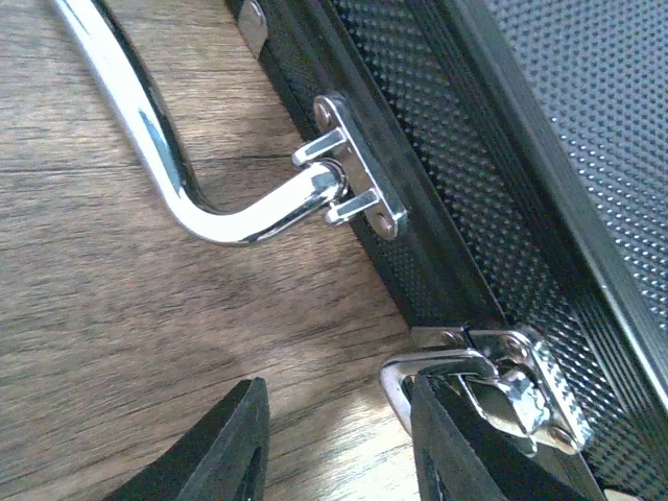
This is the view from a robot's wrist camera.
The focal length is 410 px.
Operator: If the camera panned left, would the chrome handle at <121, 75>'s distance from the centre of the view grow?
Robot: no
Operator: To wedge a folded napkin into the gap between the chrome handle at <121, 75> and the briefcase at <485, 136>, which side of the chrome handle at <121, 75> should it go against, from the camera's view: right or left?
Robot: right
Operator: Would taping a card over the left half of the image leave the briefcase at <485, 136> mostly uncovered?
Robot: yes
